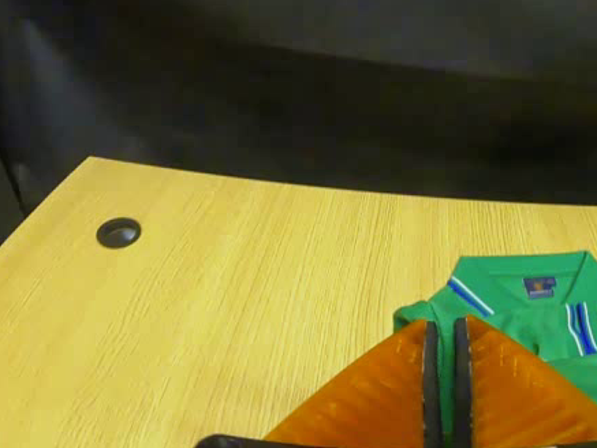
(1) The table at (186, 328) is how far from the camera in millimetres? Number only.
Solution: 367
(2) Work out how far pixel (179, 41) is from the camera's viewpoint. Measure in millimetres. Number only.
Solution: 452
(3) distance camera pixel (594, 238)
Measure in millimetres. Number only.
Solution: 405
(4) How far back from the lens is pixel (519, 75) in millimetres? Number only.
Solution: 370
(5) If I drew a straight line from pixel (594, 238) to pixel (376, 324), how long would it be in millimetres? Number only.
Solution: 275
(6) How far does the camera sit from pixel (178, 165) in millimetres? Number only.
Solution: 586
